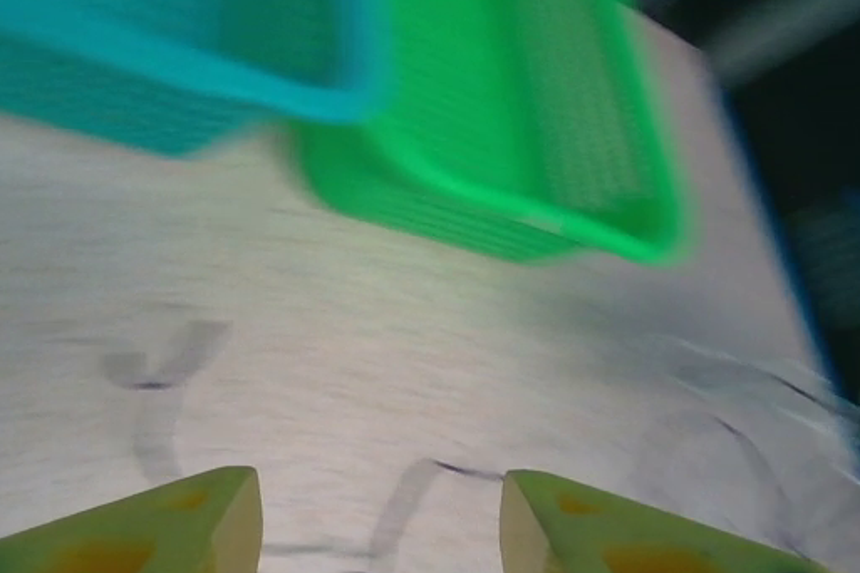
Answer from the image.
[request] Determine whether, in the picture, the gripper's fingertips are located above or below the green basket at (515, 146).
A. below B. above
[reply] A
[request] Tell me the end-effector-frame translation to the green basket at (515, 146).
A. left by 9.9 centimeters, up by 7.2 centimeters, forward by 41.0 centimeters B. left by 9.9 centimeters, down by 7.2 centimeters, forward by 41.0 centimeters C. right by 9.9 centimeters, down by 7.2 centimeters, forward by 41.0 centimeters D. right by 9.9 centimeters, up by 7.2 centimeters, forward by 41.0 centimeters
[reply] C
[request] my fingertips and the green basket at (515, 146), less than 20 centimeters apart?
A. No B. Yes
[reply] A
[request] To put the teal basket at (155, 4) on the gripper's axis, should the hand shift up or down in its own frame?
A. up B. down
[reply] A
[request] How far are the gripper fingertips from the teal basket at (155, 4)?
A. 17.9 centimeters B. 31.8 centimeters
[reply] B
